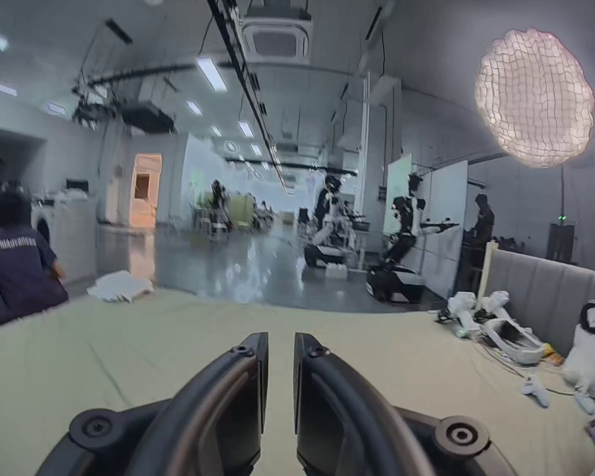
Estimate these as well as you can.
Is the surface at (192, 287) farther from the camera than the surface at (270, 84)? Return a boolean.
=> false
Range to the surface at (274, 73)?
=> 18.2 feet
How far away does the surface at (432, 366) sit from the point where this was shot?
=> 2.0 feet
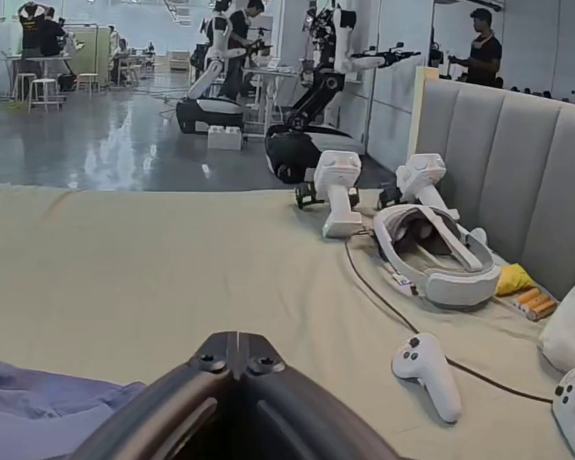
Is the surface at (142, 346) farther from the camera than the surface at (366, 187)? Return a boolean.
=> false
Range to the surface at (176, 157)?
=> 10.2 feet
How far away does the surface at (178, 68) sit from the point where this was shot?
=> 19.3 feet
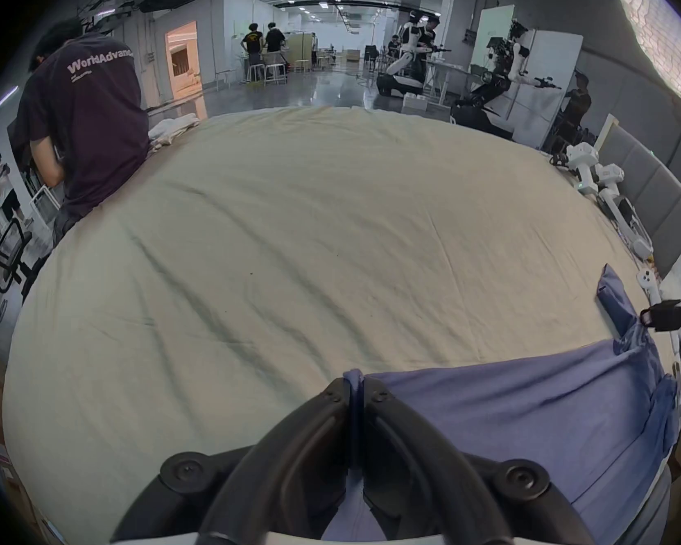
Is the surface at (373, 398) farther from the camera than the surface at (496, 179)? Return a boolean.
=> false
Range to the surface at (532, 185)?
=> 1.3 feet
How far away does the surface at (526, 345) sit from the point where this was shot?
=> 0.6 feet
